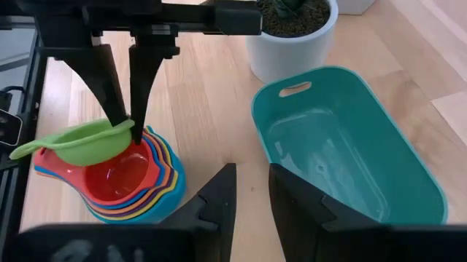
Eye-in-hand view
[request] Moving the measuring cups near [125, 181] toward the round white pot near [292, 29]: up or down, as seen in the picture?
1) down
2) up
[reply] 2
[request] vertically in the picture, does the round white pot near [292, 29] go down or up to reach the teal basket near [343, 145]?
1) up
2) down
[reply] 2
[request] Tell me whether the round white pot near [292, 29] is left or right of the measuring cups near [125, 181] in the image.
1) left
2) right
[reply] 2
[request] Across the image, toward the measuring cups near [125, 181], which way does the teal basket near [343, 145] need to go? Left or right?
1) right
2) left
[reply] 2
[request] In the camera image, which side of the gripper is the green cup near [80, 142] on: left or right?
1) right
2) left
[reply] 2
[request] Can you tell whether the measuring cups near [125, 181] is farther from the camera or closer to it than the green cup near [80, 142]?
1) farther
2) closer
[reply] 1
